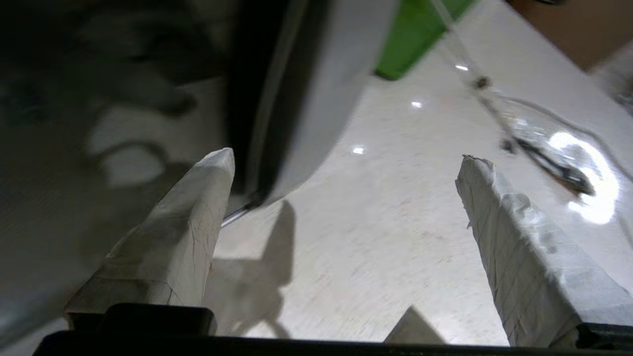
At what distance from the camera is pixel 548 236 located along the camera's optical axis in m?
0.085

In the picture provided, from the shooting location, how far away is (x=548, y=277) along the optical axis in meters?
0.075

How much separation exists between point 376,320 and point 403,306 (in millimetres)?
33

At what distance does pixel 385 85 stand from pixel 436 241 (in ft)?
0.700

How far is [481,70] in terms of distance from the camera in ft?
1.612

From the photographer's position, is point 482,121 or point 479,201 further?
point 482,121

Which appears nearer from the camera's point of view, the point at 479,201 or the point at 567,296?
the point at 567,296

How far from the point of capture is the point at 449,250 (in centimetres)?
34.4

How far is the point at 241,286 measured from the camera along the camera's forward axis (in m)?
0.265

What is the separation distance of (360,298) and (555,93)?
1.632 ft

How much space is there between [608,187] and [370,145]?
1.265 ft

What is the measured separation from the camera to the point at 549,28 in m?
1.288

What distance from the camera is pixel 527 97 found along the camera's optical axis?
19.64 inches

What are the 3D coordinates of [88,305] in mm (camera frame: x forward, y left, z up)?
(65, 48, -26)

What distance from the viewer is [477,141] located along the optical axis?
43.0 centimetres

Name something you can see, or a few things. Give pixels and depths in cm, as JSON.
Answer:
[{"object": "green tray", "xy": [410, 39], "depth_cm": 46.9}]

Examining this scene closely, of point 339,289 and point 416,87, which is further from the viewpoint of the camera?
point 416,87

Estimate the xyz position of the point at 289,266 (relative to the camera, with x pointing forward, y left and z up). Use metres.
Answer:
(0.285, 0.026, -0.079)
